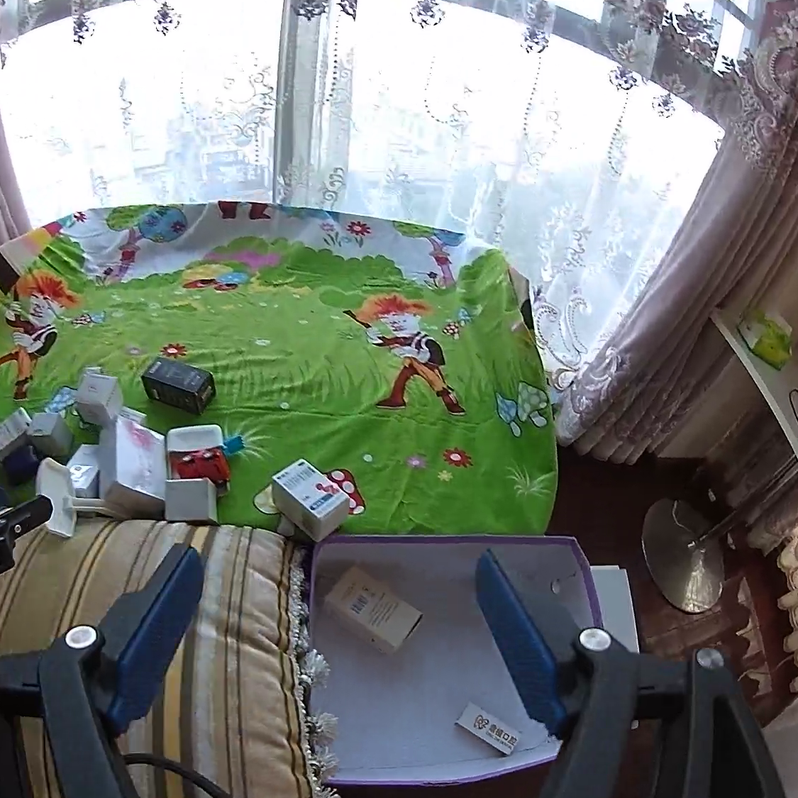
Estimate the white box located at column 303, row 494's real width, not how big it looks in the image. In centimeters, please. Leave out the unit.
7.7
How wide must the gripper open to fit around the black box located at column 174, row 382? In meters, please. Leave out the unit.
0.053
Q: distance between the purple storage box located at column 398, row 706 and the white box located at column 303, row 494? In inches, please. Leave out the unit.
10.4
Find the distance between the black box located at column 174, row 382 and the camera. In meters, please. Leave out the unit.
0.489
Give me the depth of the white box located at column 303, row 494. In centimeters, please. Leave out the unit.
40.7
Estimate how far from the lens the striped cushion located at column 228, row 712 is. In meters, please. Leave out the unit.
0.237
